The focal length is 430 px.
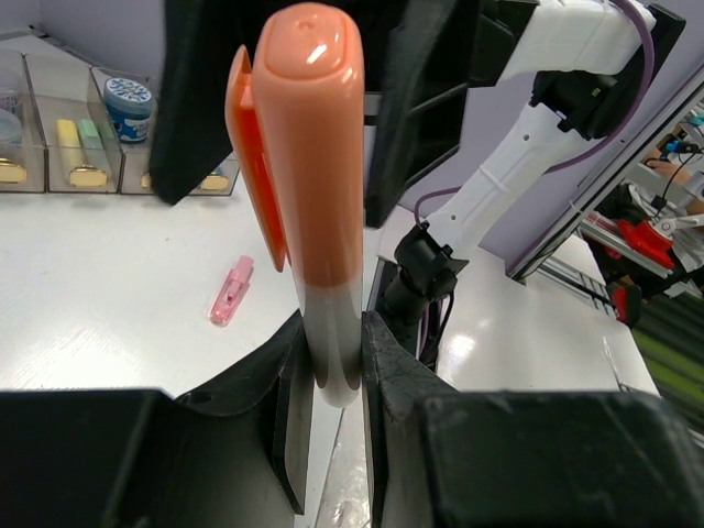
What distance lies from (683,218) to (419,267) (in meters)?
1.117

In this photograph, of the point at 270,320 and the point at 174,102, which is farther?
the point at 270,320

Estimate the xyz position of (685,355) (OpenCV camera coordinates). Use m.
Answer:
(2.182, 0.566, 2.809)

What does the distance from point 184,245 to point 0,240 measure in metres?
0.184

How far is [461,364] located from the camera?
627 millimetres

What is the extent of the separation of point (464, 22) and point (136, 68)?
0.833 metres

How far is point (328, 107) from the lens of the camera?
0.060 m

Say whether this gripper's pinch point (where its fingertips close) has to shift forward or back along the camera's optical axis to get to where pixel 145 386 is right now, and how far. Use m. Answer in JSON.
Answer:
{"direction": "forward", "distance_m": 0.256}

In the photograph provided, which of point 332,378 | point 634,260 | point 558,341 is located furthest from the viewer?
point 634,260

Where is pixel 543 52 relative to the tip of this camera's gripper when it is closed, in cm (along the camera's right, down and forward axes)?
(14.8, -18.1, 17.2)

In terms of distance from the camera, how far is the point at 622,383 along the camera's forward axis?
2.523 ft

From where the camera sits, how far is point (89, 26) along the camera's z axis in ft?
2.513

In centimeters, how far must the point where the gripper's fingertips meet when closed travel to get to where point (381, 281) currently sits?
52.9

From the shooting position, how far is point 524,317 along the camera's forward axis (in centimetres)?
79.2

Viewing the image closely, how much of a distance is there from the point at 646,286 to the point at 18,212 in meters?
1.591

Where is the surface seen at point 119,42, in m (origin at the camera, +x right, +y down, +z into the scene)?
(-0.428, -0.413, 0.772)

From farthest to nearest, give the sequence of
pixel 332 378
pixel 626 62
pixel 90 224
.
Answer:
pixel 90 224 → pixel 626 62 → pixel 332 378

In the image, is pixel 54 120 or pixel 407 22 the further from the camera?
pixel 54 120

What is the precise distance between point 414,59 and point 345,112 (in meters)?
0.072

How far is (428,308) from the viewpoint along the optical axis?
0.670 m

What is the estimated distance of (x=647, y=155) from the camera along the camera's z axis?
0.762 meters

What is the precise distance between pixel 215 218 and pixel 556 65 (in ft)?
1.507

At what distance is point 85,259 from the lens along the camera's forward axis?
472 mm

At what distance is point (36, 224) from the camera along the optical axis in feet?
1.554

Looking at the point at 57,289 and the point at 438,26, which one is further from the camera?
the point at 57,289

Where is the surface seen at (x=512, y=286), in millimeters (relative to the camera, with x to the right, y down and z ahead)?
(310, 32, 849)

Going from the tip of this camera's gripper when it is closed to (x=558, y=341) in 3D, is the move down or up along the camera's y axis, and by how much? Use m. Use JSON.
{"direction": "down", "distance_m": 0.114}
